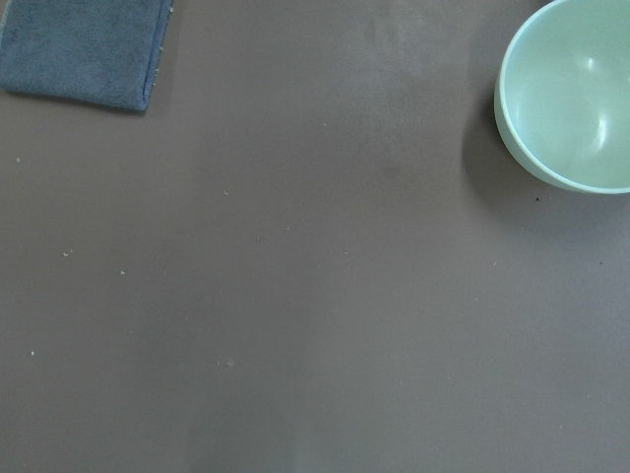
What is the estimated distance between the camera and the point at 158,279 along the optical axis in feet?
1.126

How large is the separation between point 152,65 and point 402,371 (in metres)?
0.300

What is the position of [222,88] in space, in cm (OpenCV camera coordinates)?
(-7.3, -11.5, 35.5)

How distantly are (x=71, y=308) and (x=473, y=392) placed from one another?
0.305 meters

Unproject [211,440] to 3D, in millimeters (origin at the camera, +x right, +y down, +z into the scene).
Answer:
(-77, 150, 332)

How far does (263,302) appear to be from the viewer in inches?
13.38

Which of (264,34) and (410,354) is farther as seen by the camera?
(264,34)

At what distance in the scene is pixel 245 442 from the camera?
33.1cm

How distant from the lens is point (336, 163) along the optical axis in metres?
0.348

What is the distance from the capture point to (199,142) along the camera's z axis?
35.2 centimetres

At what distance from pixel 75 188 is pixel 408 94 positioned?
26.7 centimetres

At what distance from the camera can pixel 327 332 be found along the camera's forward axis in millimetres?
337

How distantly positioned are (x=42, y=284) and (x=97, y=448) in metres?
0.129

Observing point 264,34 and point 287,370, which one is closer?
point 287,370

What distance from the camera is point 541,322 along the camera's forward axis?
33.4 cm

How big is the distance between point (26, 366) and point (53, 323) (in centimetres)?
3.7

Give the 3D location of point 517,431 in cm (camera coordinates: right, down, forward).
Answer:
(14.5, 14.2, 32.8)

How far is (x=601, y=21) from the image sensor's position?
12.12 inches

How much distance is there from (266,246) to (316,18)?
0.605 ft

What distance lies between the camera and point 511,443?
0.327 m

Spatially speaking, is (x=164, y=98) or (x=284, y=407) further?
(x=164, y=98)
